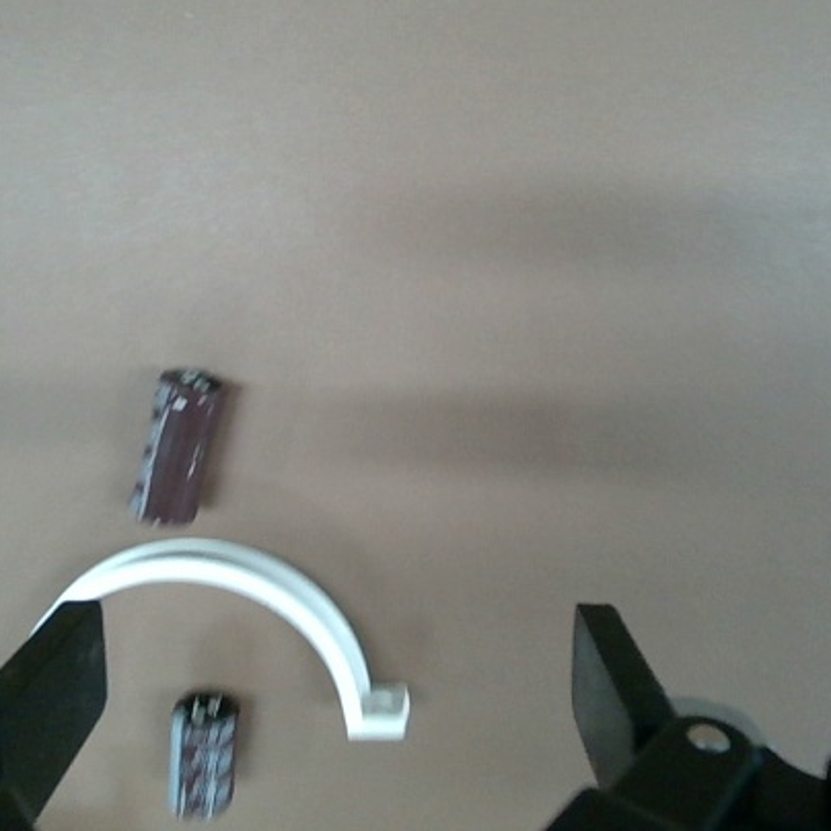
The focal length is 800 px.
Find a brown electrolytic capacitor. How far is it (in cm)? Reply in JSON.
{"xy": [188, 404], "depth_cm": 33.3}
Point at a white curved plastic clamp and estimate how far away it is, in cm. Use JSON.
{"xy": [375, 708], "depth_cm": 35.9}
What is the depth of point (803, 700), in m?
0.376
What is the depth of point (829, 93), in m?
0.330
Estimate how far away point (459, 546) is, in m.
0.363
